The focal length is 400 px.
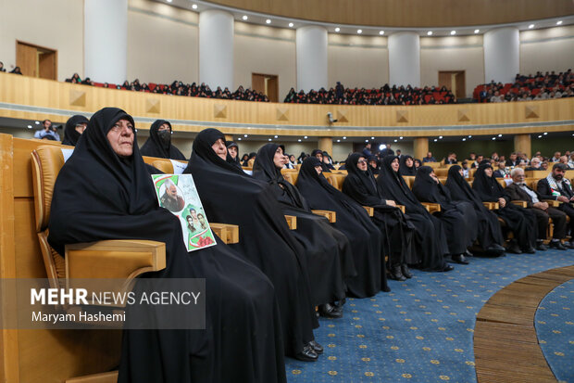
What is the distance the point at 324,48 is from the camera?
16375mm

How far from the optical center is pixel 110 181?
1.62 m

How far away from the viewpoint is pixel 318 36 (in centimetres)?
1622

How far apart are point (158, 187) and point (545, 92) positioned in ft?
54.8

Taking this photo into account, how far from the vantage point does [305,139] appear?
52.1ft

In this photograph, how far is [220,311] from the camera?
1.51 m

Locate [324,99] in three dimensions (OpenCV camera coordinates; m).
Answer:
(1.42, -3.47, 15.01)

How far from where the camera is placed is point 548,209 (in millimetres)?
5703

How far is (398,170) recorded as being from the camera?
15.3ft

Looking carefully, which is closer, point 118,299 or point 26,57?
point 118,299

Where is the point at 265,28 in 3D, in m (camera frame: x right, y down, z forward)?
(-0.91, -6.78, 16.52)

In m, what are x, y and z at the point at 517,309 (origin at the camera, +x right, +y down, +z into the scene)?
(1.66, 0.85, 2.87)

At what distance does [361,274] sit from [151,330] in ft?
7.58

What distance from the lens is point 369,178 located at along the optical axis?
13.8ft

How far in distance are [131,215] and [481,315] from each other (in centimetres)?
242

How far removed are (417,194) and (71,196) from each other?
4.28 m

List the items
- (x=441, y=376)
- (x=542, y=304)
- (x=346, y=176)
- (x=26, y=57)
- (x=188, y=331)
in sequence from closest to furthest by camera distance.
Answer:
(x=188, y=331) < (x=441, y=376) < (x=542, y=304) < (x=346, y=176) < (x=26, y=57)

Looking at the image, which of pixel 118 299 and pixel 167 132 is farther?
pixel 167 132

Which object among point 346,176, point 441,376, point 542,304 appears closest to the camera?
point 441,376

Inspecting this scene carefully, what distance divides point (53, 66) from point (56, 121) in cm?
290

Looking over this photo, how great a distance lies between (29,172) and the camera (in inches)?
61.2

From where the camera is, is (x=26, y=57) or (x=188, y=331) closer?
(x=188, y=331)

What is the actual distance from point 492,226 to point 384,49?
578 inches
